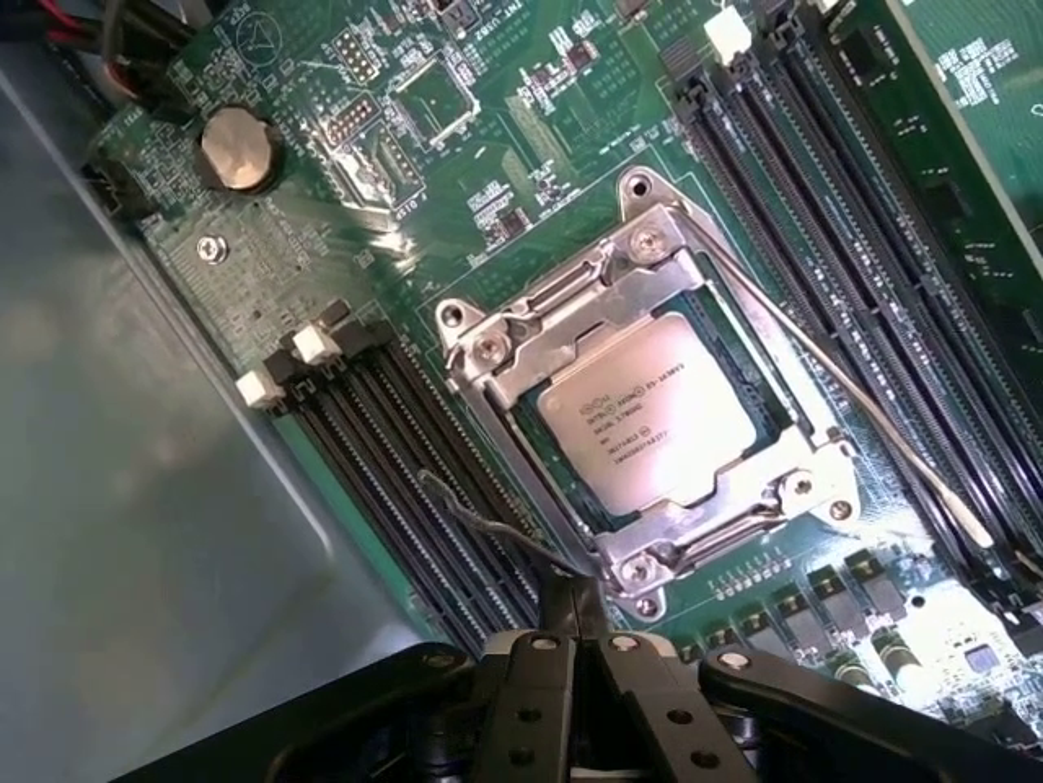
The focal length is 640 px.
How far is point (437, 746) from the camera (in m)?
0.095
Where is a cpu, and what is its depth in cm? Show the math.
Position in the image: (647, 426)
Edge pixels: (599, 345), (700, 497)
Apparent size = sqrt((700 - 599)**2 + (497 - 345)**2) = 182 px
Physical size ~ 4.6 cm
Depth = focal length * physical size / apparent size = 640 * 4.6 / 182 = 16.2 cm
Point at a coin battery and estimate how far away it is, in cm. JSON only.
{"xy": [237, 150], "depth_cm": 16.3}
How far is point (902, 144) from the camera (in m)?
0.132
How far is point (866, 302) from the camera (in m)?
0.147
